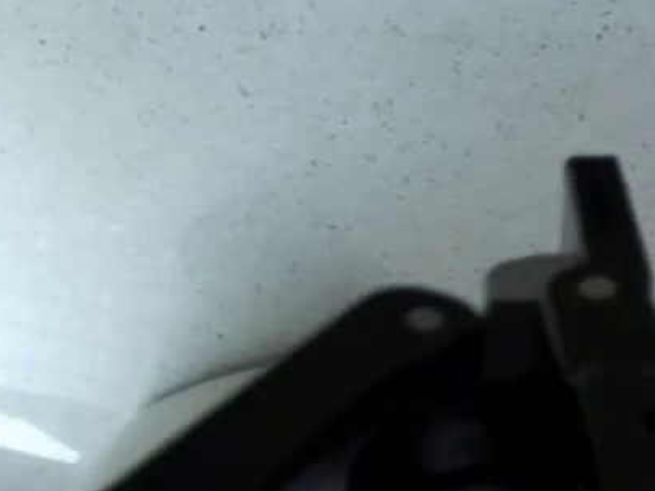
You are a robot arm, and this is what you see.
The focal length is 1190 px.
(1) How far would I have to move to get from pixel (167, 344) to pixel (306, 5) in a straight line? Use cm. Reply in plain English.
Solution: Going straight from pixel (167, 344) to pixel (306, 5) covers 21.9 centimeters.
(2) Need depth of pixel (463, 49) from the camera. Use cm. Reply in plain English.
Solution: The z-distance from the camera to pixel (463, 49) is 54.4 centimeters.
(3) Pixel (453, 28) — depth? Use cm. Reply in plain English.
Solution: Pixel (453, 28) sits 54.0 centimeters from the camera.
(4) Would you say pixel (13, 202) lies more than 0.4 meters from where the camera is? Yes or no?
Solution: Yes
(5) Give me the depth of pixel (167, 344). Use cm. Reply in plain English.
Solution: The estimated depth of pixel (167, 344) from the camera is 67.3 centimeters.
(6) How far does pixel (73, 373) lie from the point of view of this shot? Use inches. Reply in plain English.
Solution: The distance from the camera to pixel (73, 373) is 27.5 inches.
